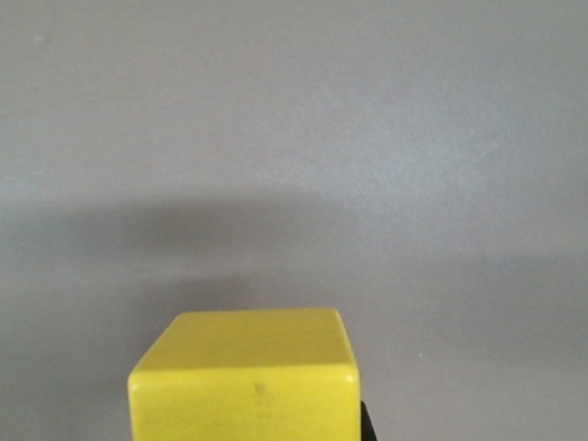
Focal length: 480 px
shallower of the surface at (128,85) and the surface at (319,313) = the surface at (319,313)
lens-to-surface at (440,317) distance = 276 millimeters
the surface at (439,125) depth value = 270 millimeters
